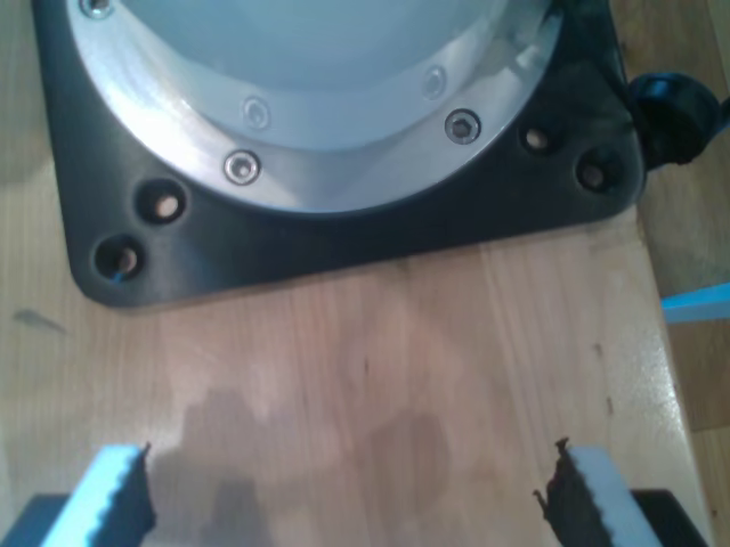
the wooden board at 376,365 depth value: 17.9 cm.
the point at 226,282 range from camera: 17.6 cm.
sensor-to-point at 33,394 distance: 17.6 cm.
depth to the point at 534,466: 17.8 cm.
